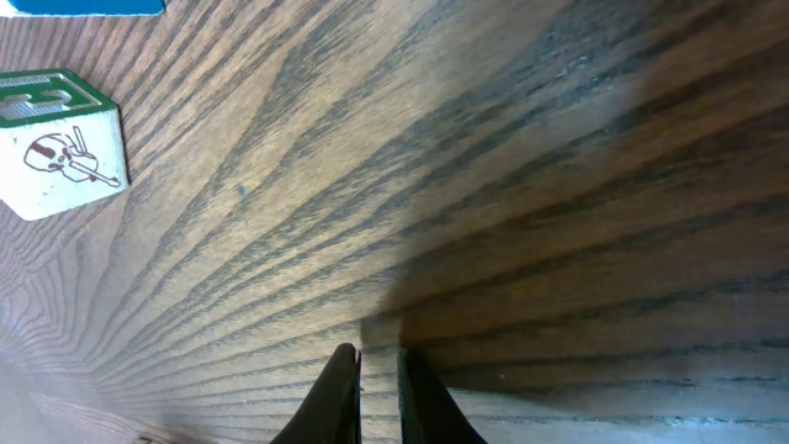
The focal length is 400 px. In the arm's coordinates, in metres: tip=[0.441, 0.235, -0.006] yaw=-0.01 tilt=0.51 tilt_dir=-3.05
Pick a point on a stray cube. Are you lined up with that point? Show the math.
Stray cube: pixel (62, 139)
Spot straight below the gripper: (399, 354)
Gap right in the picture ≈ -0.098 m
Gap up in the picture ≈ 0.043 m
Picture right, in the arm's axes = (cos(yaw), sin(yaw)) = (cos(-0.01), sin(-0.01)) = (1.000, -0.010)
Picture up, in the arm's axes = (-sin(yaw), cos(yaw)) = (0.010, 1.000)
Move = gap right · picture right + gap up · picture up = -0.098 · (1.000, -0.010) + 0.043 · (0.010, 1.000) = (-0.098, 0.044) m
Goal = tip + move = (0.441, 0.235) + (-0.098, 0.044) = (0.343, 0.279) m
Length of the move = √((-0.098)² + 0.044²) = 0.107 m
Lined up (within 0.02 m)? 0.107 ≥ 0.02, so no
